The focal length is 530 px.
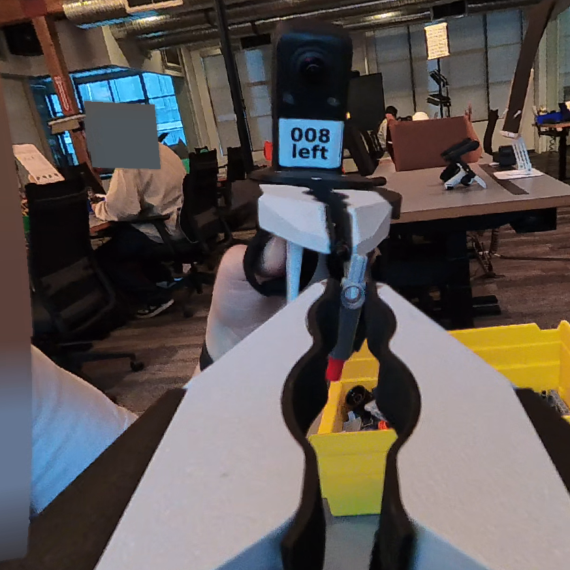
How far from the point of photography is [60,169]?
3998 mm

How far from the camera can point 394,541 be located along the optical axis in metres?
0.070

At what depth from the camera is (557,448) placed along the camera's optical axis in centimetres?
7.5

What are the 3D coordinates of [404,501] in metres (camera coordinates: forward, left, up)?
(0.070, -0.017, -0.031)

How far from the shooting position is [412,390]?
92 mm

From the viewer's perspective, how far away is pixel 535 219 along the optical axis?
1.688 meters

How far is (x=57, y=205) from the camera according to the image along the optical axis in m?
2.404

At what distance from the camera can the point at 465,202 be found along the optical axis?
5.345 ft

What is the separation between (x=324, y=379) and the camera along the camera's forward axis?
0.109m

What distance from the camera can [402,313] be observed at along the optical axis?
0.376ft
